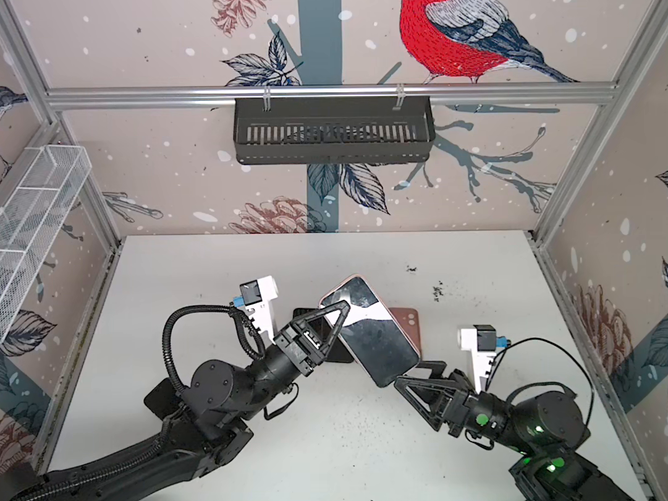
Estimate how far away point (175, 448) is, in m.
0.538
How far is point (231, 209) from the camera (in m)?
1.239
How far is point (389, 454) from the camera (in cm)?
86.4
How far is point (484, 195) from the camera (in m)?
1.206
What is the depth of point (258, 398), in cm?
58.6
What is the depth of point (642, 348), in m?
0.895
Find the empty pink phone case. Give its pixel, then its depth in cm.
(406, 320), 107.1 cm
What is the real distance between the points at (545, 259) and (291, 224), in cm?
72.2
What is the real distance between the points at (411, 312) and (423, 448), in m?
0.325
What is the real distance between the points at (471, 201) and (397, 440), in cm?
68.3
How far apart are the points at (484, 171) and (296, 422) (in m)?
0.779
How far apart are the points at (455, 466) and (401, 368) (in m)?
0.375
